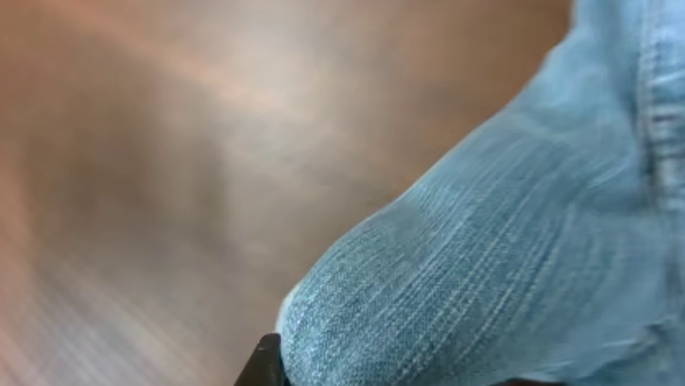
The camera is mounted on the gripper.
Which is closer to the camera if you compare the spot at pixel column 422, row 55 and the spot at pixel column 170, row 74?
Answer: the spot at pixel column 422, row 55
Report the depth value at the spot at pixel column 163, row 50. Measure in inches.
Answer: 13.2 inches
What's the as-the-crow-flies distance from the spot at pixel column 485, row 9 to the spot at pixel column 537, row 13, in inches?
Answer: 1.0 inches
